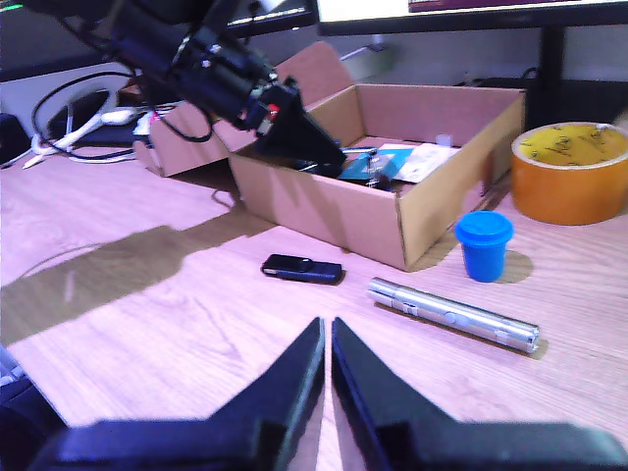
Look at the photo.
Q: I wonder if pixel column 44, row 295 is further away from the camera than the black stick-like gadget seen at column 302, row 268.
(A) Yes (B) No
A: (A)
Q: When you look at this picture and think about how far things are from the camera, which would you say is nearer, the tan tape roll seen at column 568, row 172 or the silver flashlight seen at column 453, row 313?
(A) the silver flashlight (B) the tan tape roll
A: (A)
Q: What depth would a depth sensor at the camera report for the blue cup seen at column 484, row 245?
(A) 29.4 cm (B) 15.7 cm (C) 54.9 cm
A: (A)
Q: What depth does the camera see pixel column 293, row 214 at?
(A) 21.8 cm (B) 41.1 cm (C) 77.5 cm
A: (B)
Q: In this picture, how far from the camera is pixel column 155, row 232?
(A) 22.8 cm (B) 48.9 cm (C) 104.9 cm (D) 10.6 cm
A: (B)
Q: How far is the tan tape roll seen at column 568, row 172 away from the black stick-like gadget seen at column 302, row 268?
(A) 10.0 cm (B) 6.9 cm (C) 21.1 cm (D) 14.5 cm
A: (C)
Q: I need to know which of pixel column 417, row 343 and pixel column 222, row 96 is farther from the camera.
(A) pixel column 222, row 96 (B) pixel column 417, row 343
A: (A)
